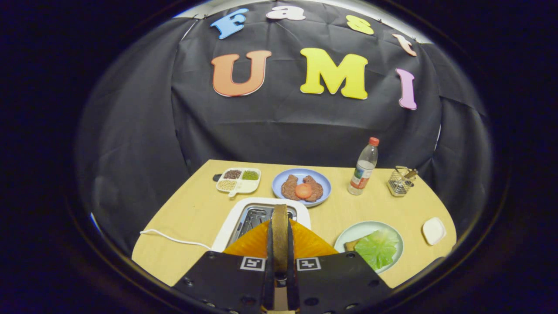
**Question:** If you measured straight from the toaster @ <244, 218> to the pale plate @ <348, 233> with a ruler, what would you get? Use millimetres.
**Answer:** 273 millimetres

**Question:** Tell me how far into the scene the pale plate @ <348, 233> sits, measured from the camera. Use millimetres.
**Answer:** 282 millimetres

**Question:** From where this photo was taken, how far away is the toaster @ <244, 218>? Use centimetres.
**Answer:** 18.6 centimetres

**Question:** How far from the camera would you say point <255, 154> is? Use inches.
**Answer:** 30.1 inches

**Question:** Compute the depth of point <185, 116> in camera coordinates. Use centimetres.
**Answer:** 62.7 centimetres

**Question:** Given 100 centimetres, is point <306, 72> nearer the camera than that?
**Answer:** yes

